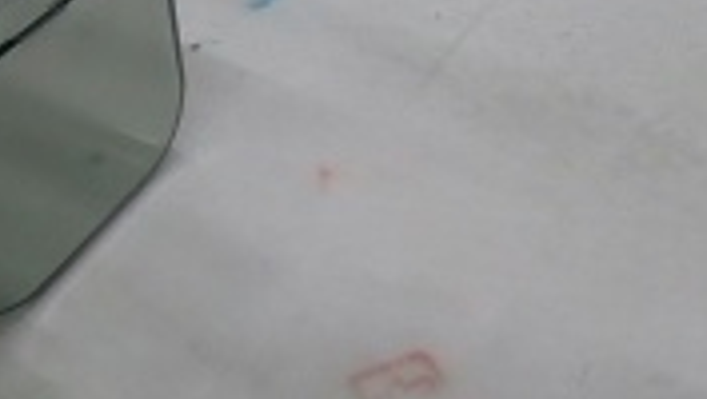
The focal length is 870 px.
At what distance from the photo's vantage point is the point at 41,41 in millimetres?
125

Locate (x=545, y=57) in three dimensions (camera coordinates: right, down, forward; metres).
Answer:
(0.040, -0.029, 0.190)

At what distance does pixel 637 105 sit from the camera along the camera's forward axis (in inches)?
7.05

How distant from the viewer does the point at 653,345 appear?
0.139 m

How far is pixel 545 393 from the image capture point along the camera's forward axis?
0.132 m

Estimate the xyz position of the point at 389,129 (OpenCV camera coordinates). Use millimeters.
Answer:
(7, -13, 174)

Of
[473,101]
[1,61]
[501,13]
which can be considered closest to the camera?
[1,61]

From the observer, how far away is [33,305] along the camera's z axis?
0.467 ft

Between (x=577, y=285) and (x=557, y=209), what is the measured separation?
0.057 feet

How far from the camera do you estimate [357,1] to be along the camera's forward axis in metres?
0.204

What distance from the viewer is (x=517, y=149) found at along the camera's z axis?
0.557ft

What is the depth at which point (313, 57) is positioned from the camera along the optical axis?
189 mm

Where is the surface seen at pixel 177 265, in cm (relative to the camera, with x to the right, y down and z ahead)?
(-3.1, 1.2, 14.9)

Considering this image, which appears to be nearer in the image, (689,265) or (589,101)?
(689,265)

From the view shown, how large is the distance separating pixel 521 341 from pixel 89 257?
0.246ft

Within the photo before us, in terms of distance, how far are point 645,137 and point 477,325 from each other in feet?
0.187

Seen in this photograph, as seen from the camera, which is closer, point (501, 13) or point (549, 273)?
point (549, 273)

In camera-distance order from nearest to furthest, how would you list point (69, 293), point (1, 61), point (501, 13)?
point (1, 61) → point (69, 293) → point (501, 13)

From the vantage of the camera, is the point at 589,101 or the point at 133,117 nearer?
the point at 133,117

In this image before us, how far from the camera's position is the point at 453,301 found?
14.4 centimetres

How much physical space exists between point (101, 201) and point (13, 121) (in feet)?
0.096

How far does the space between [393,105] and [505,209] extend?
3.4cm

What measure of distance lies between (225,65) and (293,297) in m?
0.064
